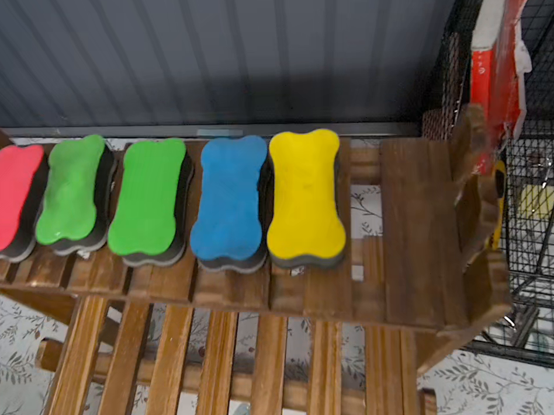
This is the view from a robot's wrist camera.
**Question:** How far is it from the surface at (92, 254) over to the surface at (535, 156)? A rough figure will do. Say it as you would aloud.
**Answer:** fifty-three centimetres

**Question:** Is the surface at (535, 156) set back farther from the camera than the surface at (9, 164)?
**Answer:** yes

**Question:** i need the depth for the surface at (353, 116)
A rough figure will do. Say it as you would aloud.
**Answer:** fifty-nine centimetres

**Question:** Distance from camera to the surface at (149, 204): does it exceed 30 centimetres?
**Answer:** no

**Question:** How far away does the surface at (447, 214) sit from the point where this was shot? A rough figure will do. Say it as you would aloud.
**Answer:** twenty-two centimetres

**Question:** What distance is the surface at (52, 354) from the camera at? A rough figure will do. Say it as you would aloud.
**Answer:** thirty-one centimetres

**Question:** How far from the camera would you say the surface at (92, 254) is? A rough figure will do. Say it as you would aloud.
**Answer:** twenty-three centimetres

